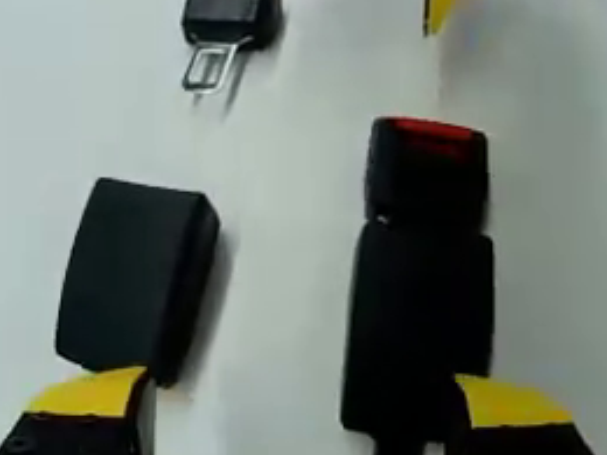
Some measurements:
Point (199,150) is less than 410 mm from camera, true? Yep.
what is distance of point (43,59) to the camera
I need it in mm. No need to be exact. Digits only. 265
What's the as-the-crow-flies distance from point (22,344) to point (370,260)? I need it in mm. No need to be exact. Digits only. 153
How far apart are point (99,299) and point (43,59) in real space, point to point? I need it in mm. No need to be exact. Digits only. 182
Please verify whether the lens is less than 100 mm from point (22,344). Nope.
I want the one farther from the camera, point (99,299) or point (33,59). point (33,59)
I'd like the distance from the camera to point (370,260). I need it in mm. No need to be exact. Digits only. 176
